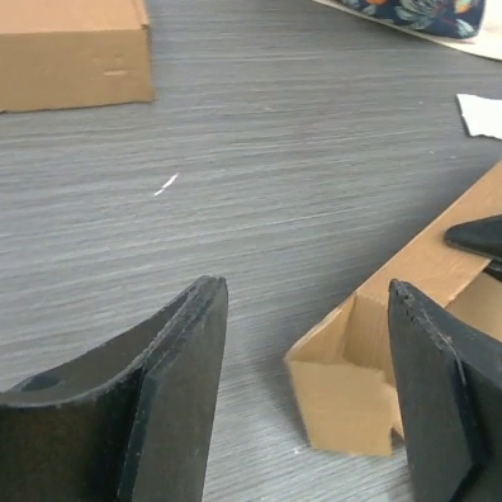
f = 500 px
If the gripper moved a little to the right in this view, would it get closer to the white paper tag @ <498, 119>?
yes

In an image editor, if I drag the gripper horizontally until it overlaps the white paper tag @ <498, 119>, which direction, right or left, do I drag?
right

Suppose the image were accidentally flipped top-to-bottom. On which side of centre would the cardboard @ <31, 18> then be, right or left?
left

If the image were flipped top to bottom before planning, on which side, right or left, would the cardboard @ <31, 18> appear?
left

